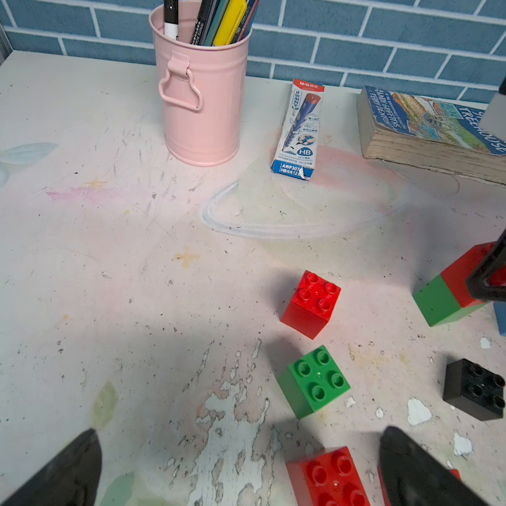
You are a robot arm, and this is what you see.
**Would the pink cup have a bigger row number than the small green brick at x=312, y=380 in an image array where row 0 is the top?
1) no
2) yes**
1) no

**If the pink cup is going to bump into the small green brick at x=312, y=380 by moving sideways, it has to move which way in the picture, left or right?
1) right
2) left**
1) right

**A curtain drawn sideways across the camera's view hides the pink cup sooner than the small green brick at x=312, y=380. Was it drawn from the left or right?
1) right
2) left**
2) left

